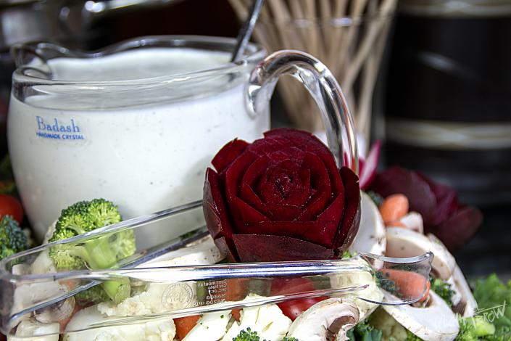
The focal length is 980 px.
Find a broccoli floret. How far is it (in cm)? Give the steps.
Location: (94, 247)
Opposite edges: (75, 203), (118, 302)
Apparent size = √((118 - 75)² + (302 - 203)²) = 108 px
True size ≈ 4.6 cm
Depth = focal length · true size / apparent size = 980 · 4.6 / 108 = 41.7 cm
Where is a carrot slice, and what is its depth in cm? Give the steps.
Location: (408, 283)
Opposite edges: (382, 270), (428, 293)
Apparent size = √((428 - 382)² + (293 - 270)²) = 51 px
True size ≈ 2.1 cm
Depth = focal length · true size / apparent size = 980 · 2.1 / 51 = 40.4 cm
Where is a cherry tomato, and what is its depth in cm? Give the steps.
Location: (294, 289)
Opposite edges: (273, 281), (310, 306)
Apparent size = √((310 - 273)² + (306 - 281)²) = 45 px
True size ≈ 1.8 cm
Depth = focal length · true size / apparent size = 980 · 1.8 / 45 = 39.2 cm
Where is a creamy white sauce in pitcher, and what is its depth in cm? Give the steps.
Location: (125, 137)
Opposite edges: (14, 165), (267, 109)
Apparent size = √((267 - 14)² + (165 - 109)²) = 259 px
True size ≈ 11.7 cm
Depth = focal length · true size / apparent size = 980 · 11.7 / 259 = 44.3 cm
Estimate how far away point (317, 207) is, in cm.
39.7
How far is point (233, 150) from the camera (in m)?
0.43
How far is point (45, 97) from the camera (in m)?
0.44
